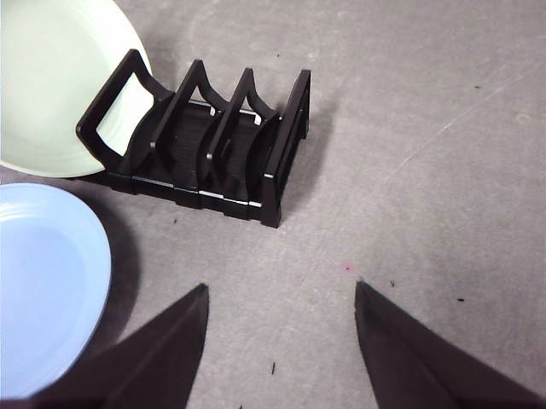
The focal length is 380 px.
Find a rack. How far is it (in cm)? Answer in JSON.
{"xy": [209, 153], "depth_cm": 29.0}
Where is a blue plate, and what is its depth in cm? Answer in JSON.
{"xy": [55, 264], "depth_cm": 32.0}
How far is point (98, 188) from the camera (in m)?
0.370
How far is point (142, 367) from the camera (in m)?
0.077
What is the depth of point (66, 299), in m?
0.305
